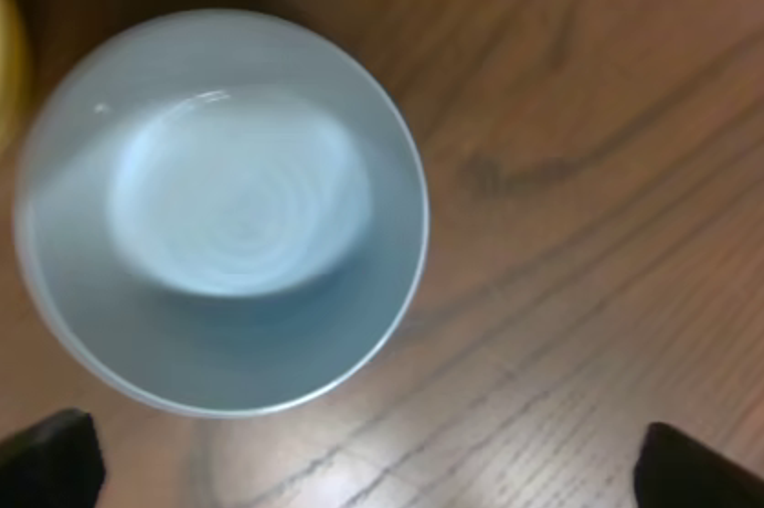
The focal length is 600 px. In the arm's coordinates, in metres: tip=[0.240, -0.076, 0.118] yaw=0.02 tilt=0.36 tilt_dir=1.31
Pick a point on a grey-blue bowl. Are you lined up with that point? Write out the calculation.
Grey-blue bowl: pixel (222, 212)
Where the gripper would land: (328, 320)
Offset right in the picture ≈ -0.038 m
Offset up in the picture ≈ 0.038 m
Picture right, in the arm's axes = (cos(yaw), sin(yaw)) = (cos(0.02), sin(0.02)) = (1.000, 0.020)
Picture up, in the arm's axes = (-sin(yaw), cos(yaw)) = (-0.020, 1.000)
Move = offset right * picture right + offset up * picture up = -0.038 * (1.000, 0.020) + 0.038 * (-0.020, 1.000) = (-0.039, 0.037) m
New position = tip + move = (0.240, -0.076) + (-0.039, 0.037) = (0.201, -0.039) m
Length of the move = sqrt((-0.039)^2 + 0.037^2) = 0.054 m
Lined up (within 0.02 m)? 0.054 >= 0.02, so no
